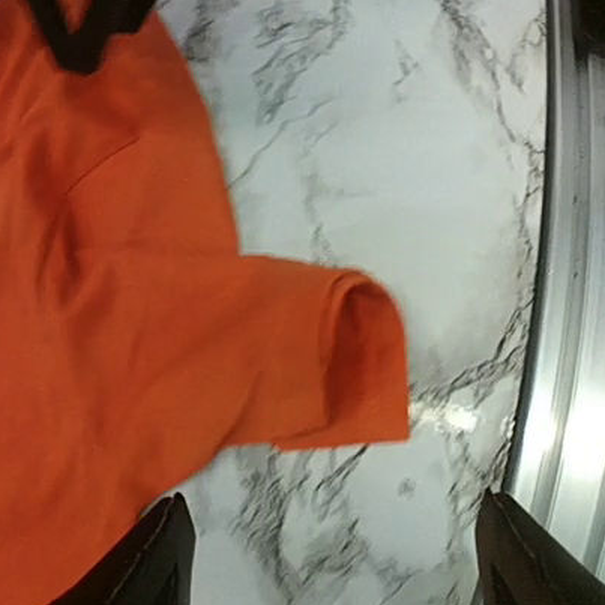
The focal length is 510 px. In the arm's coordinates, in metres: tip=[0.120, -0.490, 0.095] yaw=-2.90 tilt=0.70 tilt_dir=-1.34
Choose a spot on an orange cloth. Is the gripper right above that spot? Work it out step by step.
Orange cloth: pixel (60, 334)
Where the gripper would land: (334, 471)
Gap right in the image ≈ -0.107 m
Gap up in the image ≈ 0.049 m
Image right, in the arm's axes = (cos(yaw), sin(yaw)) = (cos(-2.90), sin(-2.90)) = (-0.971, -0.239)
Image up, in the arm's axes = (-sin(yaw), cos(yaw)) = (0.239, -0.971)
Move = gap right * image right + gap up * image up = -0.107 * (-0.971, -0.239) + 0.049 * (0.239, -0.971) = (0.116, -0.022) m
Goal = tip + move = (0.120, -0.490) + (0.116, -0.022) = (0.236, -0.512) m
Length of the move = sqrt(0.116^2 + (-0.022)^2) = 0.118 m
Lined up (within 0.02 m)? 0.118 >= 0.02, so no
